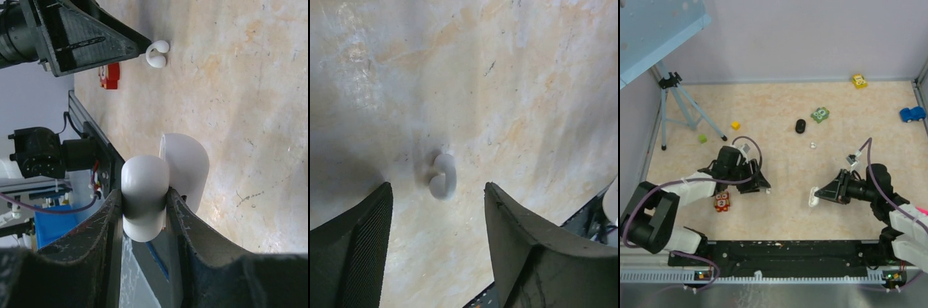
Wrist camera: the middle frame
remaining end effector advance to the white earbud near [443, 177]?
1.7 centimeters
